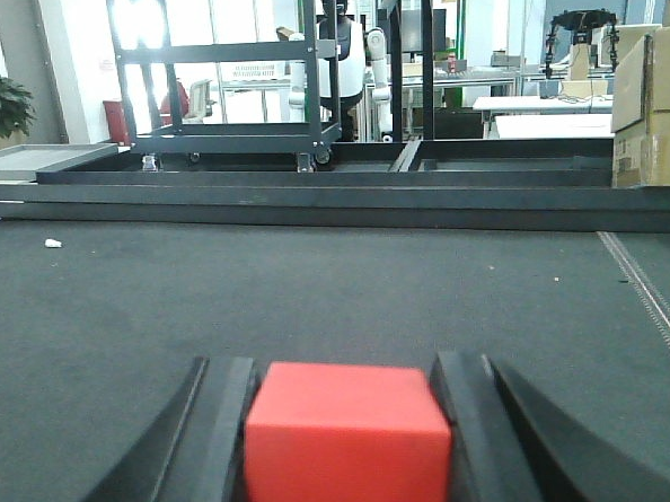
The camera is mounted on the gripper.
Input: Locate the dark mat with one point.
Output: <316, 293>
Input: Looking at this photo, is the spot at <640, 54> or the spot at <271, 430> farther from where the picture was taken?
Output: the spot at <640, 54>
